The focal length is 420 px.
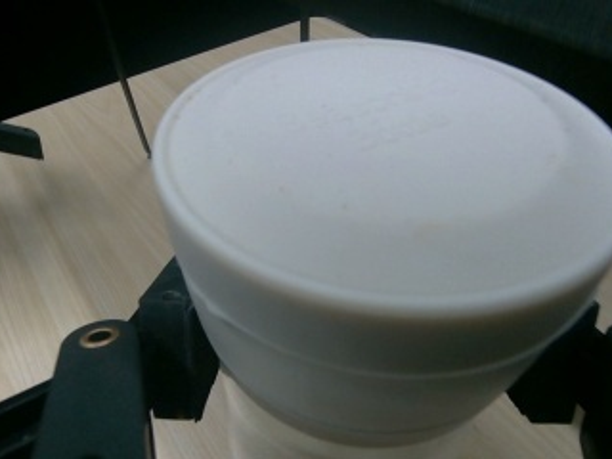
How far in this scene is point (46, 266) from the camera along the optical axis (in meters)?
0.408

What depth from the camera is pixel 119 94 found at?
629 millimetres

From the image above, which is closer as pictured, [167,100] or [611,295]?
[611,295]

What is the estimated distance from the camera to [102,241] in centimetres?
42.9

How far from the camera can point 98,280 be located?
396 millimetres

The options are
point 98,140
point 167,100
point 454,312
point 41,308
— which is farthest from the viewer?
point 167,100

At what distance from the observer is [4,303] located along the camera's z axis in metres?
0.378

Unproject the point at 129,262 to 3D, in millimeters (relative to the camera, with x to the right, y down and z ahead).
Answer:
(-174, 33, 410)

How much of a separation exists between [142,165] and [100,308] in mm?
205

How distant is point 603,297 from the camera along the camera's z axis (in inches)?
14.88

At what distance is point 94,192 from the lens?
1.577ft

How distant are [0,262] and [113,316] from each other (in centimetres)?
14.5

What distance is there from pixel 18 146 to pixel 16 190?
12.9 cm

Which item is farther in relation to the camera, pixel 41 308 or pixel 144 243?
pixel 144 243

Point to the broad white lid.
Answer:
(391, 180)

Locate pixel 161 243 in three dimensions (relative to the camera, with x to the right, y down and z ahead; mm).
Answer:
(-148, 15, 426)

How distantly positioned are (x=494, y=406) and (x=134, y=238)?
364 mm

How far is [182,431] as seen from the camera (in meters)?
0.303
